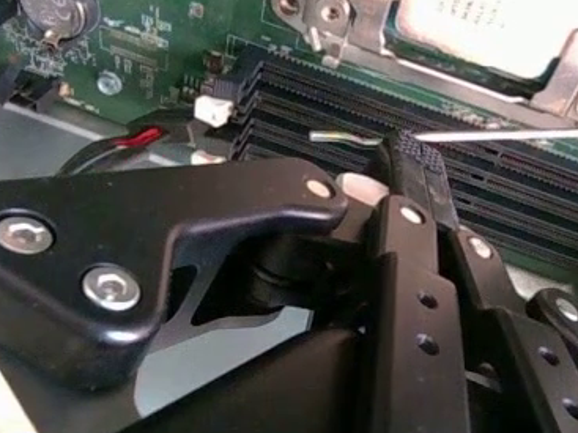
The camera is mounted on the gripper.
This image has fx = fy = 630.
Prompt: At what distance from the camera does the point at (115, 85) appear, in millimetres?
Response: 201mm

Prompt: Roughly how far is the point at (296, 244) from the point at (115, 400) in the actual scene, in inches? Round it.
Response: 2in

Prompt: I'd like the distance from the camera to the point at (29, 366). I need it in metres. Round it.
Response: 0.07m

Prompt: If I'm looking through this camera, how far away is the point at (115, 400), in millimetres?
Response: 74mm

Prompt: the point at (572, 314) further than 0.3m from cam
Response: no

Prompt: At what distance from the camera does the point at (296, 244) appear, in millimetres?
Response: 111mm

